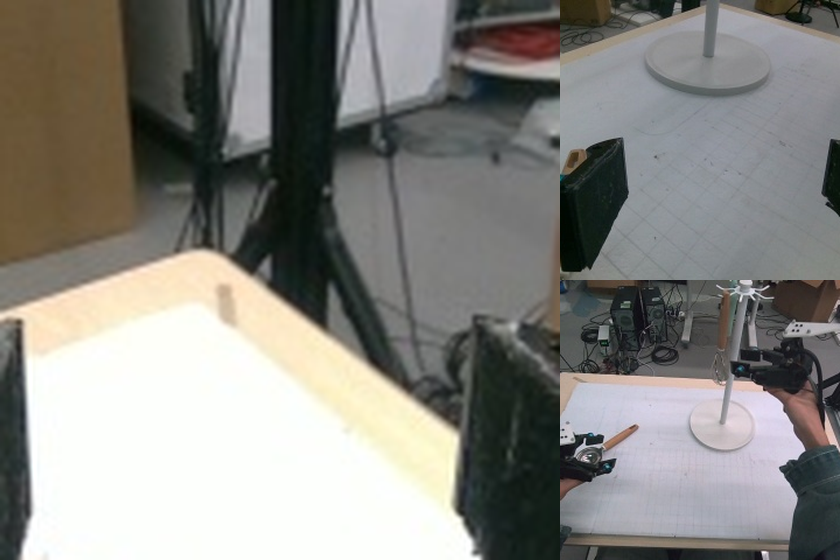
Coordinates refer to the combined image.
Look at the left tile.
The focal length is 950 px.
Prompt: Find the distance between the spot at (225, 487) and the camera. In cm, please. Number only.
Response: 57.1

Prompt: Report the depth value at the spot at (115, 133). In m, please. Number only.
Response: 2.115

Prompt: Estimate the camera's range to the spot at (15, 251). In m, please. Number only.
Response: 2.101

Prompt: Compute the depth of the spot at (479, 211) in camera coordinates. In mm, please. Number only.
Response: 2344

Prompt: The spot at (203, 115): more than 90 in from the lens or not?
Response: nope

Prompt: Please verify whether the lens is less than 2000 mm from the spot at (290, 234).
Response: yep

